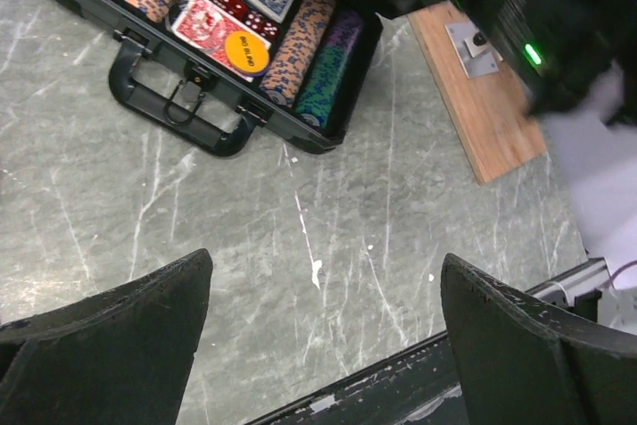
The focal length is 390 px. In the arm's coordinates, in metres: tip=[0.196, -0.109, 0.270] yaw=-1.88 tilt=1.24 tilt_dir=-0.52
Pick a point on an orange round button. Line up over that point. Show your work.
Orange round button: pixel (246, 50)
Where the gripper would land: (189, 298)
Error right in the picture ≈ 0.018 m
Error up in the picture ≈ 0.259 m
Picture right, in the arm's axes = (cos(yaw), sin(yaw)) = (cos(-1.88), sin(-1.88)) = (-0.304, -0.953)
Picture up, in the arm's axes = (-sin(yaw), cos(yaw)) = (0.953, -0.304)
Move = error right · picture right + error up · picture up = 0.018 · (-0.304, -0.953) + 0.259 · (0.953, -0.304) = (0.241, -0.096) m
New position = tip + move = (0.196, -0.109) + (0.241, -0.096) = (0.437, -0.205) m
Distance to move = √(0.241² + (-0.096)²) = 0.259 m
Lined up before the move (within 0.02 m)? 0.259 ≥ 0.02, so no
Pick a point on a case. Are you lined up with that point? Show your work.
Case: pixel (149, 41)
Where the gripper would land: (189, 298)
Error right in the picture ≈ -0.073 m
Error up in the picture ≈ 0.222 m
Picture right, in the arm's axes = (cos(yaw), sin(yaw)) = (cos(-1.88), sin(-1.88)) = (-0.304, -0.953)
Picture up, in the arm's axes = (-sin(yaw), cos(yaw)) = (0.953, -0.304)
Move = error right · picture right + error up · picture up = -0.073 · (-0.304, -0.953) + 0.222 · (0.953, -0.304) = (0.234, 0.002) m
New position = tip + move = (0.196, -0.109) + (0.234, 0.002) = (0.430, -0.107) m
Distance to move = √(0.234² + 0.002²) = 0.234 m
Lined up (within 0.02 m)? 0.234 ≥ 0.02, so no
